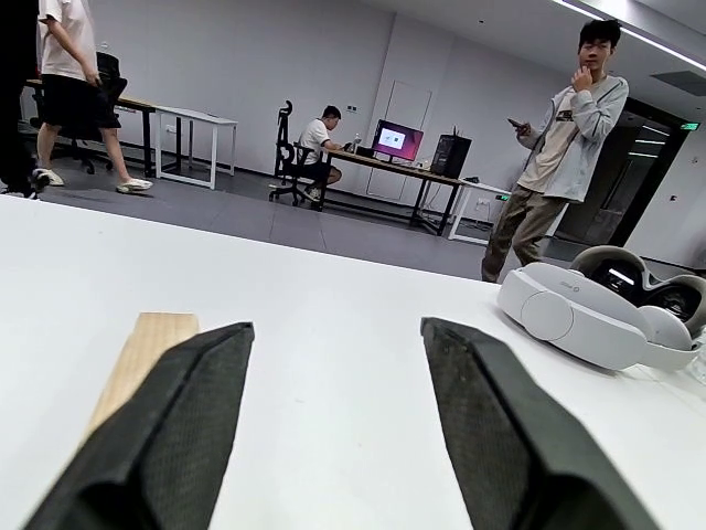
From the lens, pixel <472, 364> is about 69 millimetres away.
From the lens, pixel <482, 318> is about 357 millimetres away.
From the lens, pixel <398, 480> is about 170 millimetres away.
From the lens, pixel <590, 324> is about 326 millimetres away.
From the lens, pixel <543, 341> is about 343 millimetres away.
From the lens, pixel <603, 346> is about 318 millimetres away.
